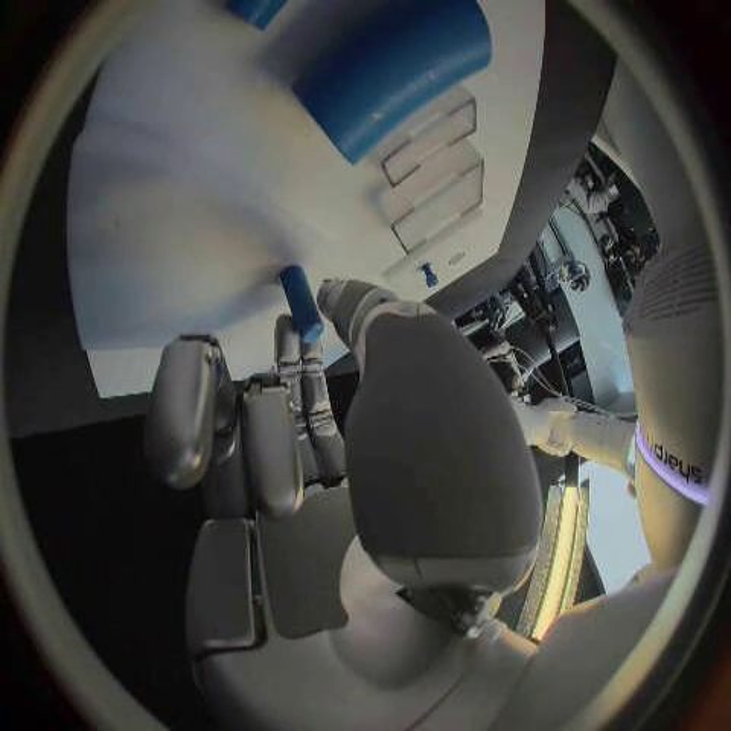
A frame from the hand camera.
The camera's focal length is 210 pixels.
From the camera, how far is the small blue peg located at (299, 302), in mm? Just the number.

121

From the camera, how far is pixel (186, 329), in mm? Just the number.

120

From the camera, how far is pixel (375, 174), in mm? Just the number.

98

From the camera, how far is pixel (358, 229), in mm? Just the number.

132

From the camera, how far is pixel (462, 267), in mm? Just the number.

269

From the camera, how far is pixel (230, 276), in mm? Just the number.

110

